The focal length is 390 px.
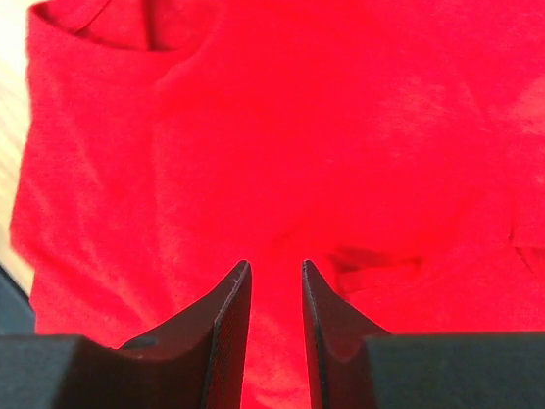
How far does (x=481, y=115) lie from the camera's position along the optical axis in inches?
5.89

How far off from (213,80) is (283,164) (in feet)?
0.171

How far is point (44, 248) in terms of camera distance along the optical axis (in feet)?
0.804

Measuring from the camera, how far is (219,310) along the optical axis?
95 mm

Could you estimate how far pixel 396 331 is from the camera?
180mm

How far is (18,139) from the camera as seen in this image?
0.248m

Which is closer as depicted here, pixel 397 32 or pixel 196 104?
pixel 397 32

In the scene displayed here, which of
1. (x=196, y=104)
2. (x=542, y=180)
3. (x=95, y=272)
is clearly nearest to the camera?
(x=542, y=180)

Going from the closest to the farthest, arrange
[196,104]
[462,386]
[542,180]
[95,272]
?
[462,386] → [542,180] → [196,104] → [95,272]

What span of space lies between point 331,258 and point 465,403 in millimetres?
154

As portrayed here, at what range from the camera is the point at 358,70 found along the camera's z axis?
163mm

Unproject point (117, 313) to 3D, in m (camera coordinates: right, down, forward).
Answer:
(-0.096, 0.068, 0.240)

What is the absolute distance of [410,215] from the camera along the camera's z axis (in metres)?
0.165

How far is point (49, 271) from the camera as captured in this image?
24.7 cm

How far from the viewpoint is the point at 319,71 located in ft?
0.554

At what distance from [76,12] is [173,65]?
0.067 metres

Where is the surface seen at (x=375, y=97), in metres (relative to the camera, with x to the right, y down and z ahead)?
(0.044, -0.045, 0.163)

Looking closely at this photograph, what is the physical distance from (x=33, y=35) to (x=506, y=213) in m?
0.247

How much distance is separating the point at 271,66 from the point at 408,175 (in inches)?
3.06

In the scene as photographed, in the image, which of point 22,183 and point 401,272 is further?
point 22,183

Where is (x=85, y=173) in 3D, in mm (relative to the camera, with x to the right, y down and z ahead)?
(-107, -18, 225)

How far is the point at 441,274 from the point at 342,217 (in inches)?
1.97

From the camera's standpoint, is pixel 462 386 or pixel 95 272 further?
pixel 95 272
